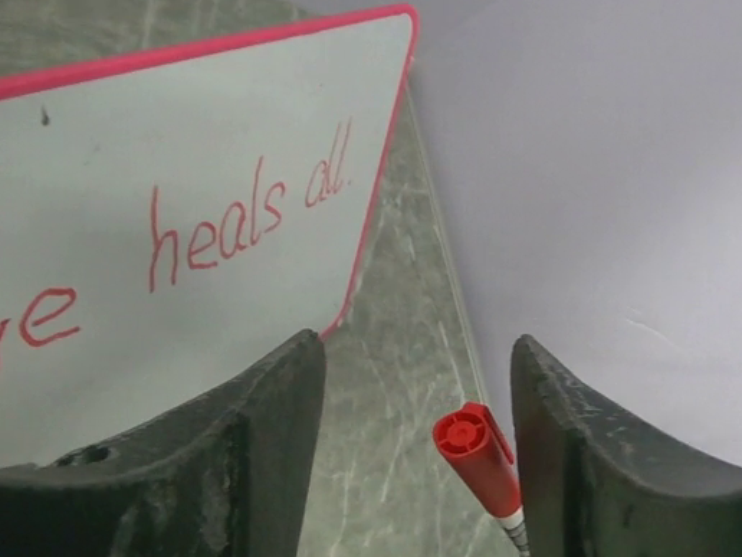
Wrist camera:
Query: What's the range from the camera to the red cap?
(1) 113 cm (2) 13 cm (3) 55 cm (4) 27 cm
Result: 2
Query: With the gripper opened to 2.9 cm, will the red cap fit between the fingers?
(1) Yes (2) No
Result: 1
